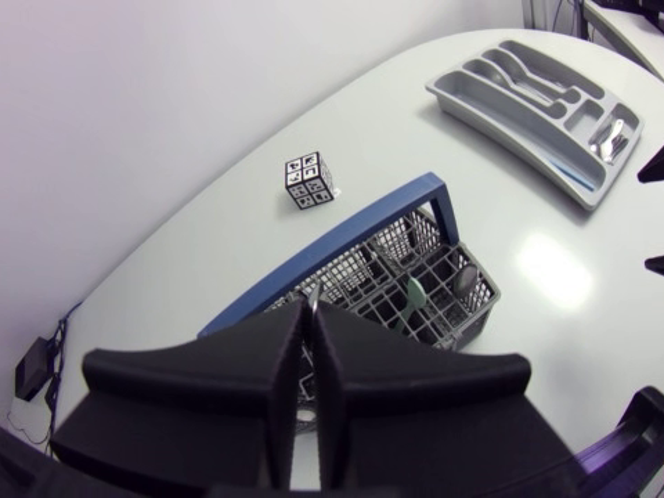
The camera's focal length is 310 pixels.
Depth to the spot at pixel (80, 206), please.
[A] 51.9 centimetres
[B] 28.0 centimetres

A

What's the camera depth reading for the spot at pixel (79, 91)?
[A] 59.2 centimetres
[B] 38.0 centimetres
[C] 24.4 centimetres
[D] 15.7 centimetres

B

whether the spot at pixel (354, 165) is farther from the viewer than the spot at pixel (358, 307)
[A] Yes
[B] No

A

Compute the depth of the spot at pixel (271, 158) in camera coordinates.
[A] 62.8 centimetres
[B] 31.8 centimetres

A

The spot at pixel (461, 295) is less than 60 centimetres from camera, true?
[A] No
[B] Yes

B

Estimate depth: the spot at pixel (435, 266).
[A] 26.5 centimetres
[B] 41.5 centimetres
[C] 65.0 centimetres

A

